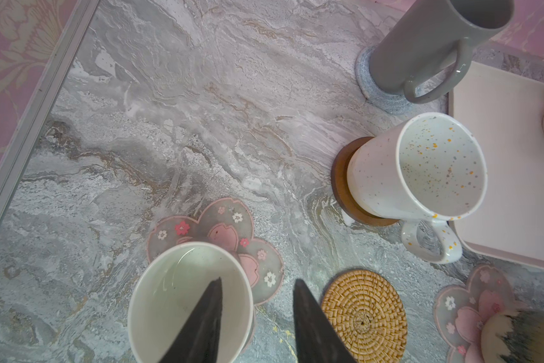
Right or left: which way to slide the gripper toward the brown disc at (340, 179)? -> right
Is the light-blue woven coaster at (381, 96) leftward or rightward of the gripper? -> right
How much should the hand move up or down, in its own frame, to line up with the light-blue woven coaster at (381, 96)? -> up by 1.4 inches
tcp to the light-blue woven coaster at (381, 96) along the approach axis, how far -> approximately 10.1 inches
Tell me the along-axis distance from the gripper's tips to the brown disc at (340, 179). -> approximately 6.8 inches
